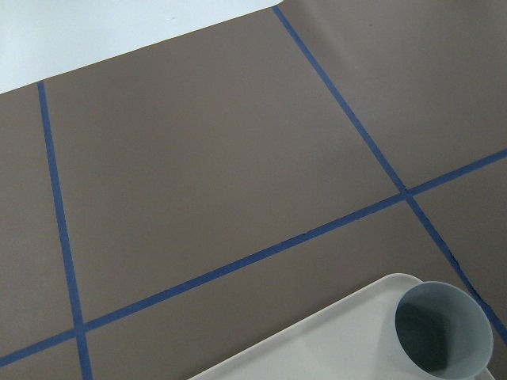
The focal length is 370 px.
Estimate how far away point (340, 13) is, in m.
0.605
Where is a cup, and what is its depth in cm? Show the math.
Pixel: (444, 334)
Opposite edges: (395, 330), (491, 330)
Apparent span = 491 - 395 = 96 px
Physical span ≈ 9.0 cm
Depth = focal length · physical span / apparent span = 370 · 9.0 / 96 = 34.7 cm
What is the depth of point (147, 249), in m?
0.431
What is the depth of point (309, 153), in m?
0.481
